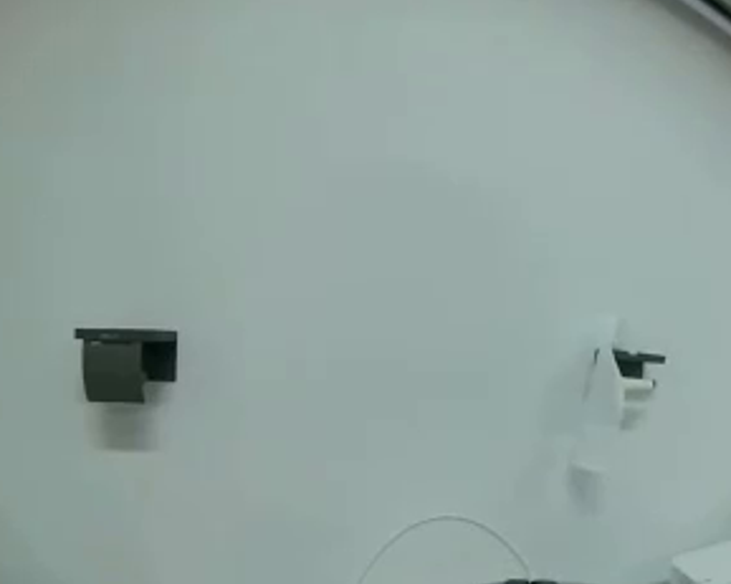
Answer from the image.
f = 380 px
Please compute the straight-line distance between the point at (233, 524) and the point at (550, 484). Give it in mm. -> 758
Measure the point at (448, 438) to the point at (701, 178), straight line. Give it in mm. -> 1162
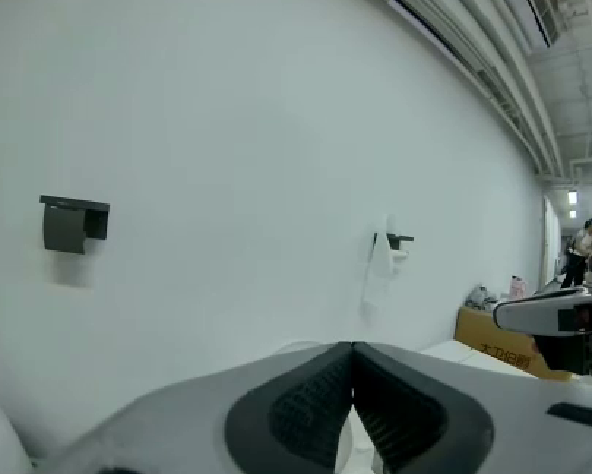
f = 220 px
Please compute the straight-line distance between the point at (532, 362) and the point at (491, 227). Give it in mm. -> 1183
Measure the point at (550, 253) to the point at (461, 252), straight line. Give it in mm. -> 4273
